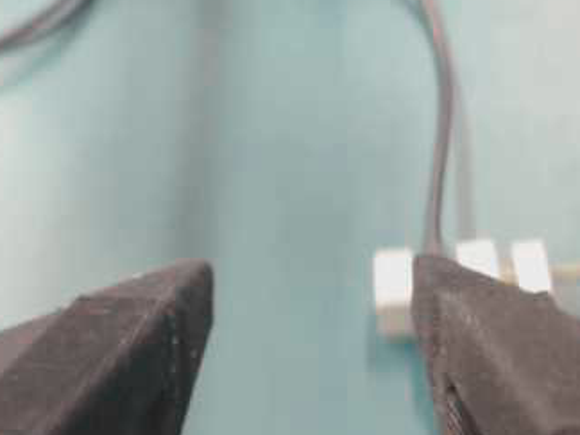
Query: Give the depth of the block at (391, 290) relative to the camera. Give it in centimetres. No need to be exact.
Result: around 43 cm
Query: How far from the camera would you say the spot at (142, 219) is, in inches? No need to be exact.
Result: around 20 in
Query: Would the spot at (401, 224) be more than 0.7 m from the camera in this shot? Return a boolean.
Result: false
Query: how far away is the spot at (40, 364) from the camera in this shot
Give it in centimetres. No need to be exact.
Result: around 10 cm
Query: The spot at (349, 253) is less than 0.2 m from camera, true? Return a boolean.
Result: false
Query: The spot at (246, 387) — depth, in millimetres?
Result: around 422 mm
